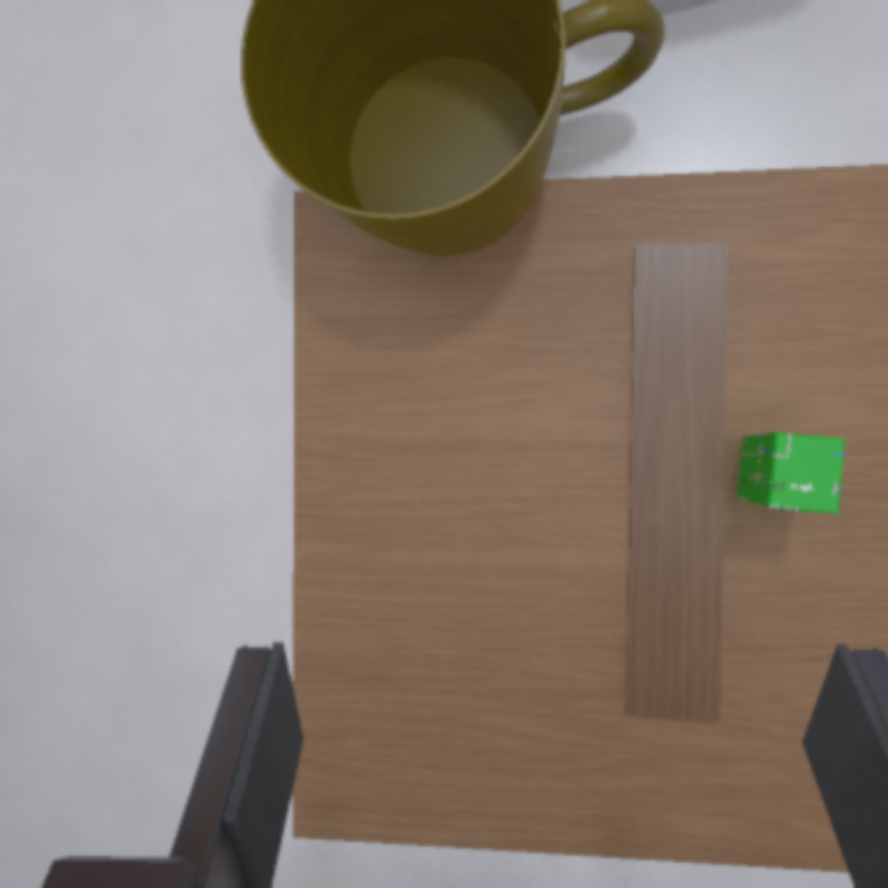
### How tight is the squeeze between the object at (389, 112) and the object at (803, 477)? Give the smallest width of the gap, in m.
0.110 m

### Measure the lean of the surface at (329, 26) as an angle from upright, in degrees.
6 deg

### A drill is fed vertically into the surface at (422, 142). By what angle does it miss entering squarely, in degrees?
0 deg

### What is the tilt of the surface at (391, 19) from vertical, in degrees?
8 deg

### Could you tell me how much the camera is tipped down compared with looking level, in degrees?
80 deg

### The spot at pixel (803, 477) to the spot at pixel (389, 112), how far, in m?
0.207 m

